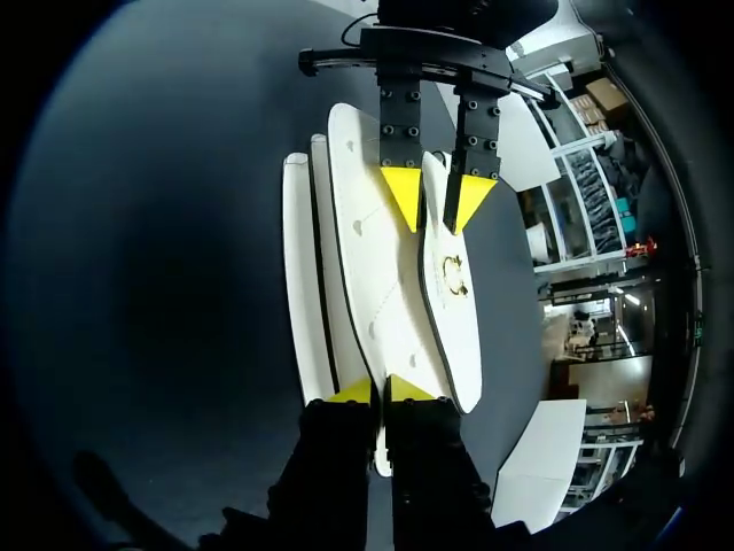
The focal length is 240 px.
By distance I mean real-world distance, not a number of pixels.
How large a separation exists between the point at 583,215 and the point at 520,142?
2.246 meters

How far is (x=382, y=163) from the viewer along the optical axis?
118mm

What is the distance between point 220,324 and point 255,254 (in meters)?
0.044

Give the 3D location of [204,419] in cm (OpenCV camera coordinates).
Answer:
(-9.2, 7.1, 8.8)

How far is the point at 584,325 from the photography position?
2982mm

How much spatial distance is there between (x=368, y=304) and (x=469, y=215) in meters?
0.082

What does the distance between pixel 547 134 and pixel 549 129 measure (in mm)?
124

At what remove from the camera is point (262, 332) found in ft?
0.397

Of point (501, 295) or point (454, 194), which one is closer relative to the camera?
point (454, 194)

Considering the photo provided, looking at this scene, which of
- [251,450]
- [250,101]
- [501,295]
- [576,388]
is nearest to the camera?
[251,450]

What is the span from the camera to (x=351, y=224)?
11.3 cm

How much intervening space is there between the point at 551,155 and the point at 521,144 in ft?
0.330

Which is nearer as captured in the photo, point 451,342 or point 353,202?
point 353,202

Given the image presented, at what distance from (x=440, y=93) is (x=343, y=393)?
52.1 cm

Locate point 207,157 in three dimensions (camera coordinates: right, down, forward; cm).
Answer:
(-10.6, -7.8, 10.6)

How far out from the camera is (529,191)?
246.5 centimetres

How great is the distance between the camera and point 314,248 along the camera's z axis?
0.477 feet

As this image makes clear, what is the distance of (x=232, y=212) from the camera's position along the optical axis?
0.384 ft

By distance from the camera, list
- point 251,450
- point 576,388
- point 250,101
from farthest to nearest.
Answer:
1. point 576,388
2. point 250,101
3. point 251,450

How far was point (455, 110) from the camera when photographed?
344 mm

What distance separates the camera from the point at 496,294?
334mm

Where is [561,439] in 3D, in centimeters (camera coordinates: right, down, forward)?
(37.2, 31.6, 31.3)

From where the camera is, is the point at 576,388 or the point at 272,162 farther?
the point at 576,388
